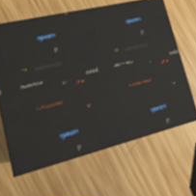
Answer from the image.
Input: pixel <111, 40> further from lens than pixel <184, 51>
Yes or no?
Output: No
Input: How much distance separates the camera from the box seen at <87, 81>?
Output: Its depth is about 0.185 m.
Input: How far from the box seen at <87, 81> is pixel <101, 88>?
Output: Looks like 0.010 m.
